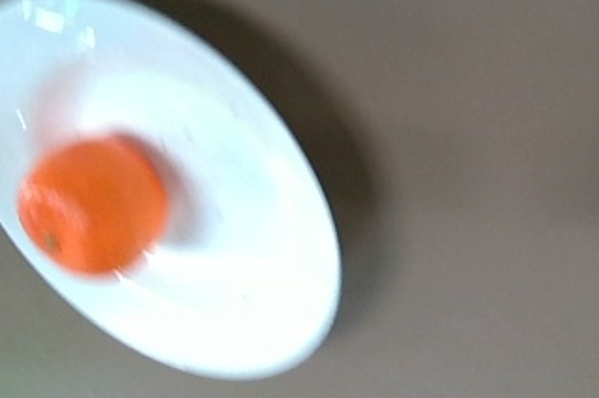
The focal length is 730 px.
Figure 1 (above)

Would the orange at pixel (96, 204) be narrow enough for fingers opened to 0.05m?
nope

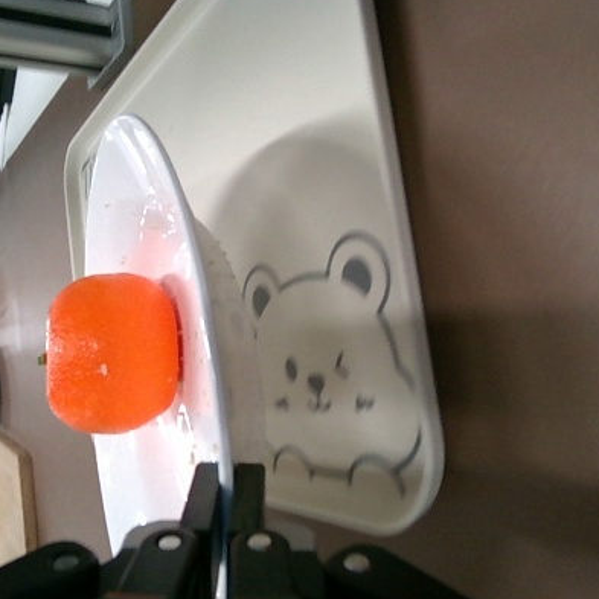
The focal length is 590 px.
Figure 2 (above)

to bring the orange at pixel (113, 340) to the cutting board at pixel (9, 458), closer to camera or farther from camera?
farther

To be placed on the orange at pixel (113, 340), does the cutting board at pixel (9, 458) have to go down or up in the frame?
up

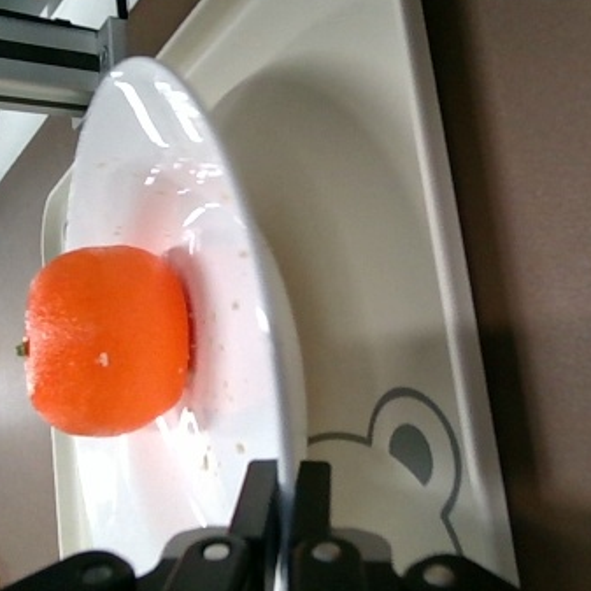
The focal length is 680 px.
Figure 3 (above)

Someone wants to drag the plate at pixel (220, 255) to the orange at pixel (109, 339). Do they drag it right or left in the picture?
left

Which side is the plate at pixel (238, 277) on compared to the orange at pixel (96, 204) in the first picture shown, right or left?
right

